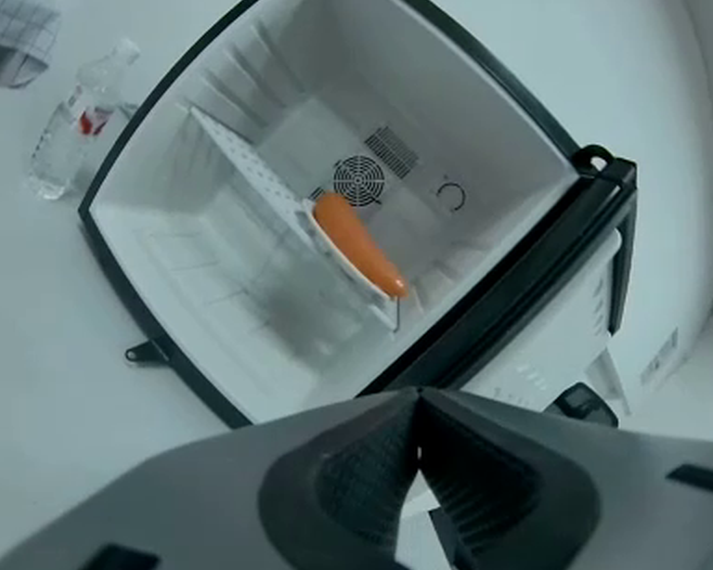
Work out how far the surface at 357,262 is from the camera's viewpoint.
29.6 centimeters.

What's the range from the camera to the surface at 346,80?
40.3 centimeters.

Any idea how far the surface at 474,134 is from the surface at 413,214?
16.4 centimeters.

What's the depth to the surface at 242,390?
29.9 centimeters.

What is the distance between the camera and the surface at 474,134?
28.9 centimeters.

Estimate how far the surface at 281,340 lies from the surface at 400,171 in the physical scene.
31.8 centimeters.

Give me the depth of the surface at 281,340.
42.3 centimeters.

